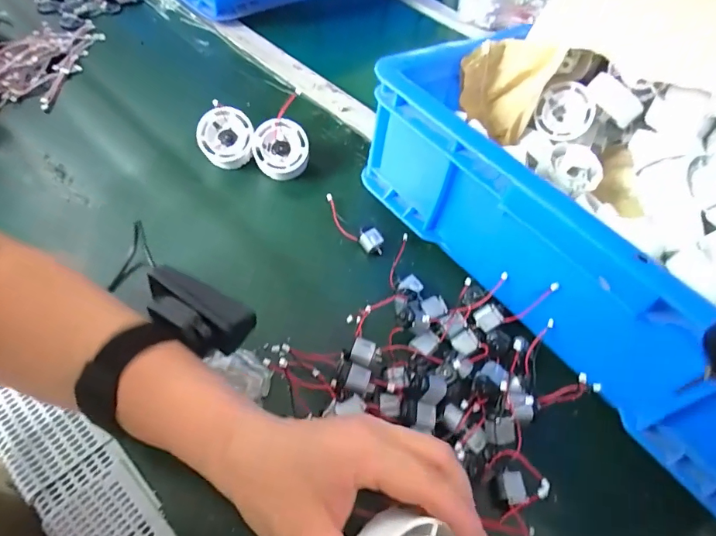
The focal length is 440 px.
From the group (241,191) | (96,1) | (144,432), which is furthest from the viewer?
(96,1)

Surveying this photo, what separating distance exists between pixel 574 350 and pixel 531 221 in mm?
107

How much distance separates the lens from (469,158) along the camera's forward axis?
0.324 meters

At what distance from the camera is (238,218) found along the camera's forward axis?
1.431 feet

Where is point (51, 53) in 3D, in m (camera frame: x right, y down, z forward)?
(-0.362, -0.254, 0.526)

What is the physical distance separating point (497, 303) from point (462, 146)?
5.29 inches

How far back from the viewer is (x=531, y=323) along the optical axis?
34.9 cm

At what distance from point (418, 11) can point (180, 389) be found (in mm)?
774

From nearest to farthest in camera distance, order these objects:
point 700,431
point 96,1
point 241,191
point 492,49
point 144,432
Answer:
point 144,432, point 700,431, point 492,49, point 241,191, point 96,1

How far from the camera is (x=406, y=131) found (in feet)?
1.180

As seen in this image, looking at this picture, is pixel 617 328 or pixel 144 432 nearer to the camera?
pixel 144 432

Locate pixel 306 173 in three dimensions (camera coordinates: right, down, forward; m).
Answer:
(-0.053, -0.097, 0.460)

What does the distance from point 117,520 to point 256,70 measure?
498 millimetres

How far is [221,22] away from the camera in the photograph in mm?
607

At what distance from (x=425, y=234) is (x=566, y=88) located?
0.642ft

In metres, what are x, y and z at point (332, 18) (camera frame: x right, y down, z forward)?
(-0.041, -0.410, 0.730)

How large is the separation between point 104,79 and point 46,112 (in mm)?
76

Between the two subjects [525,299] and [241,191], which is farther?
[241,191]

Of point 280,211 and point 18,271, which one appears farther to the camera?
point 280,211

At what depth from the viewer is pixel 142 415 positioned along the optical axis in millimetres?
236

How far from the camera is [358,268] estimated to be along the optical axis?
1.348ft

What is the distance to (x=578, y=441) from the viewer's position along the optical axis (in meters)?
0.388

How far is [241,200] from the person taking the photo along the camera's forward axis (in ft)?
1.472
